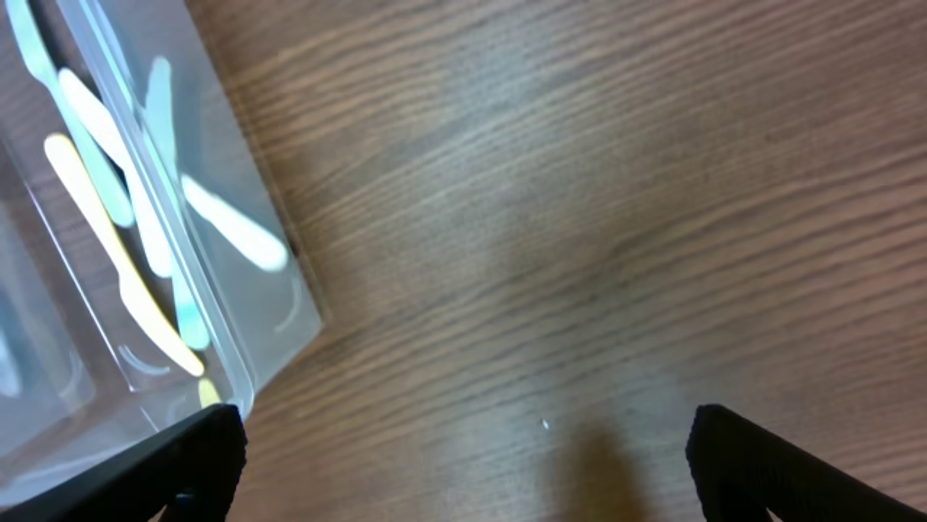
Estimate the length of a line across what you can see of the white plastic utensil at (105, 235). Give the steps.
True span ≈ 16.7 cm
Endpoints: (48, 138), (183, 367)
Span in pixels = √((183 - 48)² + (367 - 138)²) = 266 px
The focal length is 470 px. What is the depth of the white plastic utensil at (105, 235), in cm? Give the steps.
Distance from the camera = focal length × true span / span in pixels = 470 × 16.7 / 266 = 29.5 cm
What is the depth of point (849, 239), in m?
0.234
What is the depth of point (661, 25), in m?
0.231
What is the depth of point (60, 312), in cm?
33.0
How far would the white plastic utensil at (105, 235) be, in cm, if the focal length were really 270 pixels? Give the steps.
Distance from the camera = focal length × true span / span in pixels = 270 × 16.7 / 266 = 17.0 cm
